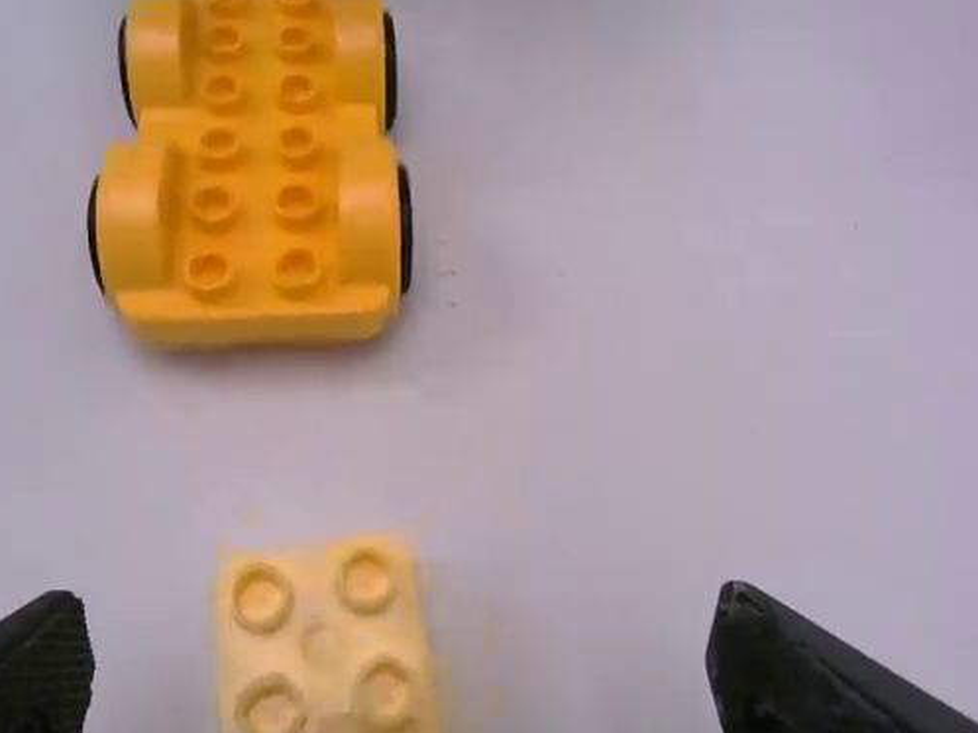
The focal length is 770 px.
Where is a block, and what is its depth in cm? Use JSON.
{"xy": [328, 684], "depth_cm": 11.1}
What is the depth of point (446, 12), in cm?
21.8
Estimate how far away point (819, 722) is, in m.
0.071
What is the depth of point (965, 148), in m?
0.201
